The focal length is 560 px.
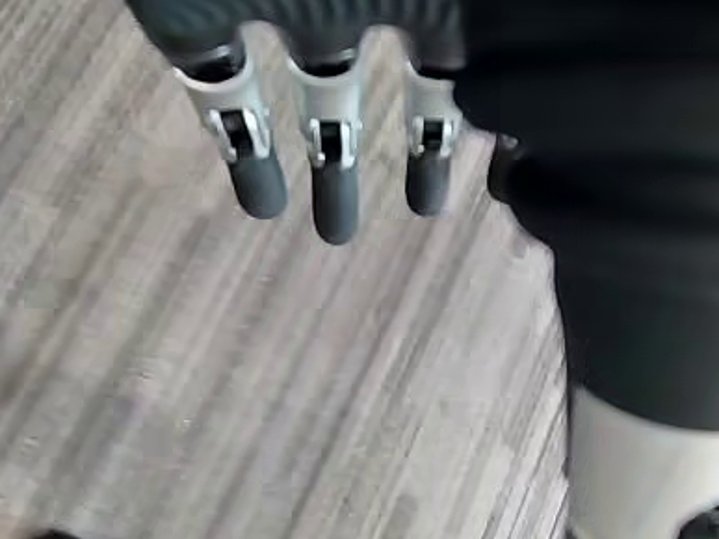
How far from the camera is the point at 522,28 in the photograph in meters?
0.06

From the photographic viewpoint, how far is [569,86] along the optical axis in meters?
0.06

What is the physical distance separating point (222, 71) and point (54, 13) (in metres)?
0.54

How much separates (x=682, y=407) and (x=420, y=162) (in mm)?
133

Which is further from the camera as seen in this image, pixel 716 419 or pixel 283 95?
pixel 283 95

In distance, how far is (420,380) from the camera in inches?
25.32

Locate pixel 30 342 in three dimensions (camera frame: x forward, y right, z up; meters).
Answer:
(0.522, -0.294, -0.067)

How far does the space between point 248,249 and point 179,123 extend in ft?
0.46

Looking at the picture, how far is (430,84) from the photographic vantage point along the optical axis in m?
0.15

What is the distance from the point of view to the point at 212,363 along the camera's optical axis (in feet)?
1.87

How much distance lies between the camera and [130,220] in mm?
563

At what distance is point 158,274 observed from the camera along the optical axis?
56.5 cm

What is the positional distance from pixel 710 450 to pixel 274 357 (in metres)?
0.55

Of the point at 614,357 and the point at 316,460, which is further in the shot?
the point at 316,460

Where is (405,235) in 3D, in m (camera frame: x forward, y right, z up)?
(0.654, 0.055, 0.039)

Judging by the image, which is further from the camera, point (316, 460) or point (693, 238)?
point (316, 460)

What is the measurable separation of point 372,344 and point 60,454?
12.53 inches

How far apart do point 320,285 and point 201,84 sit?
1.584 feet

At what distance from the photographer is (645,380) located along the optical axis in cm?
5.9

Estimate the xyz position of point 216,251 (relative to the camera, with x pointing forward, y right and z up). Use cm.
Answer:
(58.4, -14.3, 1.7)

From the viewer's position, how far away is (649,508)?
2.54 inches
